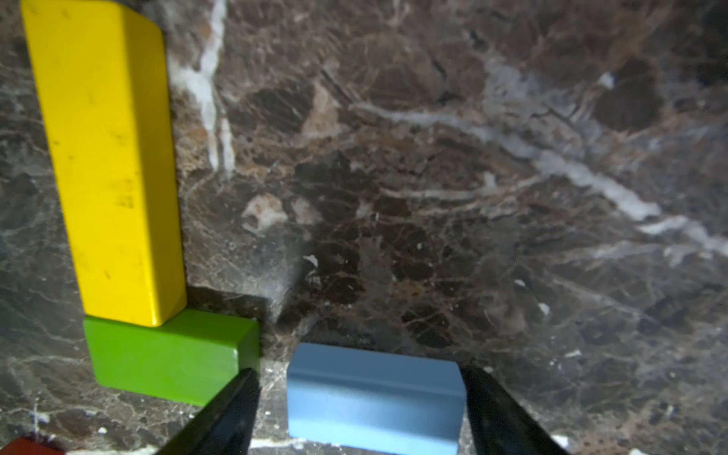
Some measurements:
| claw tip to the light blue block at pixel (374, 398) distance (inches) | 0.7 |
